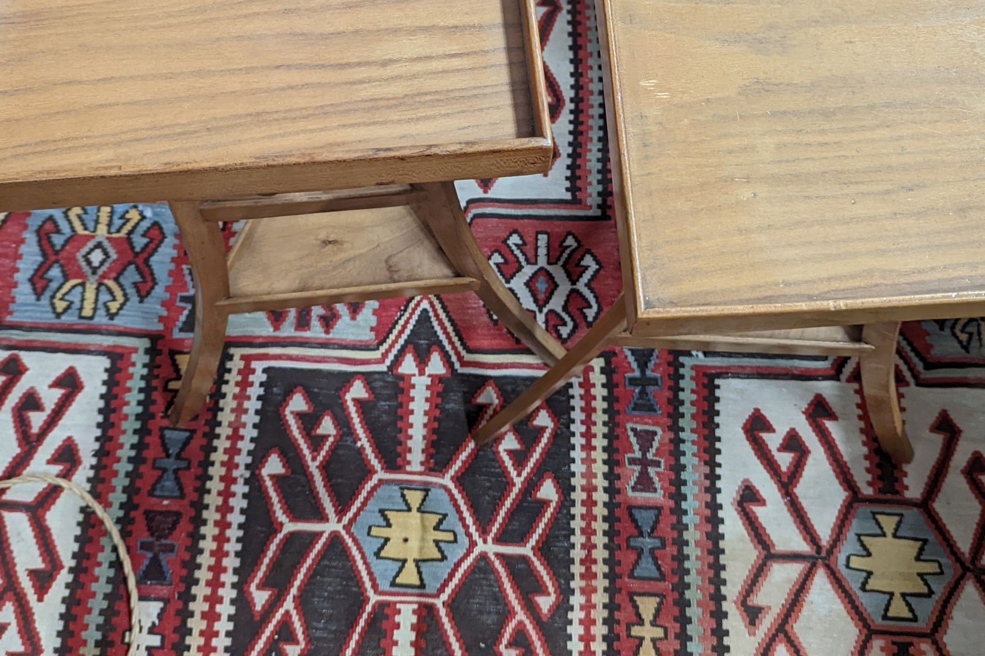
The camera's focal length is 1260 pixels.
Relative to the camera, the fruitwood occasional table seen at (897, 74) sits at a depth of 83.3 cm.
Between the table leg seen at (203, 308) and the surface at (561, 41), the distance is 55.0 cm.
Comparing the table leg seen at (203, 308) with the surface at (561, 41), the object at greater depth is the surface at (561, 41).
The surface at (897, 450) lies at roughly 125.9 cm from the camera.
